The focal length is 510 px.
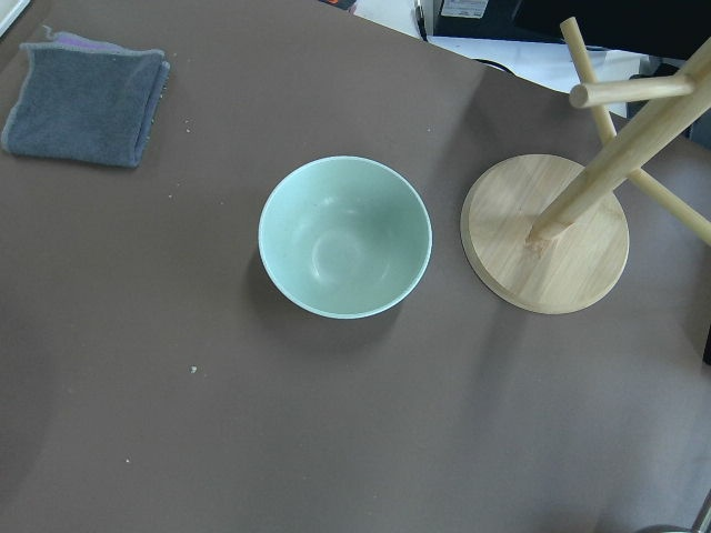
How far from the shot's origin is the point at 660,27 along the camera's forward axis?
47.1cm

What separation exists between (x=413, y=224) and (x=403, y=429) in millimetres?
164

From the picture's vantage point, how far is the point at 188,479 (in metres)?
0.393

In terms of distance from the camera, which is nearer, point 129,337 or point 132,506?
point 132,506

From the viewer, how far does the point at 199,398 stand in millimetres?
411

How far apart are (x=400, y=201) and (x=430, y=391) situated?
0.516 ft

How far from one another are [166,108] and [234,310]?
210 millimetres

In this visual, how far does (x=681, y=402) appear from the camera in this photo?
0.426 metres

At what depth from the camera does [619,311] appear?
44.7 cm

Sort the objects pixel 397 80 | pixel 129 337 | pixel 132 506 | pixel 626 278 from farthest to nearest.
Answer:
pixel 397 80, pixel 626 278, pixel 129 337, pixel 132 506

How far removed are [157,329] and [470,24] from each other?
505 mm

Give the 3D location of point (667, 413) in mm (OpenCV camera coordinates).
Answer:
(256, 123, 423)

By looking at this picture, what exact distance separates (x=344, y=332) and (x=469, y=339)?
105 millimetres

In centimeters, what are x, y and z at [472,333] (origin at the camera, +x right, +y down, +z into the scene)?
(9.8, 5.9, 43.6)

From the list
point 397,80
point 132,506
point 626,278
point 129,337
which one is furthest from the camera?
point 397,80

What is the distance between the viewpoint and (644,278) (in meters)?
0.457

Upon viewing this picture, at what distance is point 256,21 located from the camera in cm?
52.2

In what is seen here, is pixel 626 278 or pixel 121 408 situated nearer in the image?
pixel 121 408

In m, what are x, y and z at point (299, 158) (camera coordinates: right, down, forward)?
(-0.054, -0.099, 0.478)

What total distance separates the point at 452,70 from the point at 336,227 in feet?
0.689

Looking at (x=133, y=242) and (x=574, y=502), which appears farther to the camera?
(x=133, y=242)

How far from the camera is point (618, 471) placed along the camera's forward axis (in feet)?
1.339

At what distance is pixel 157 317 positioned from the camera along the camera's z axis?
429mm
